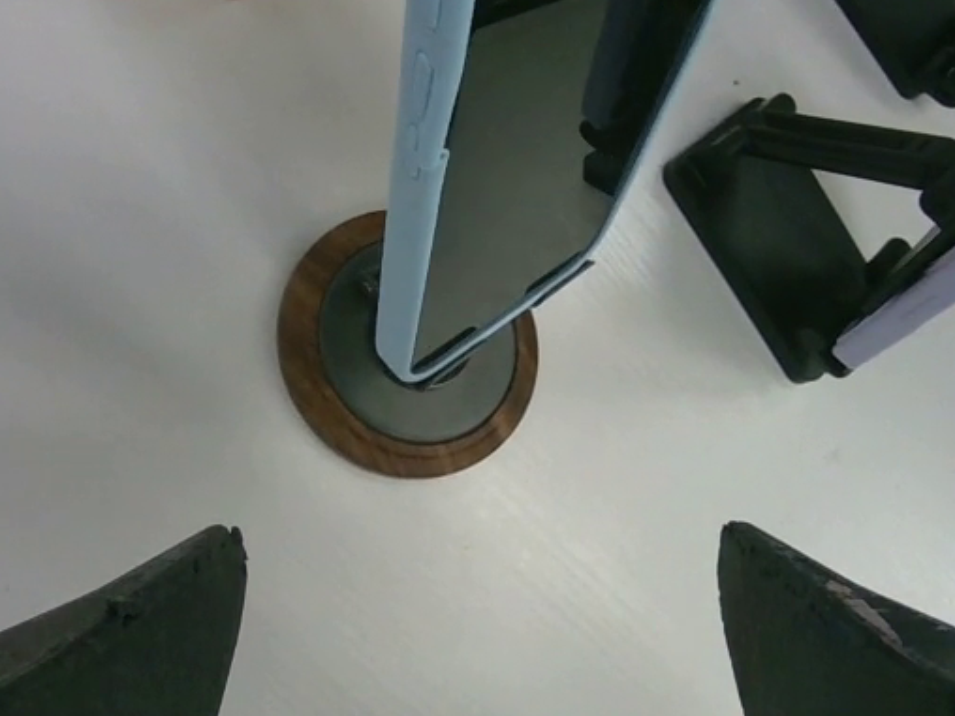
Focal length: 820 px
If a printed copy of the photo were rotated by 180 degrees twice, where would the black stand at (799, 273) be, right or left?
Right
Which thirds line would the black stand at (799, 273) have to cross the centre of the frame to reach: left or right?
Left
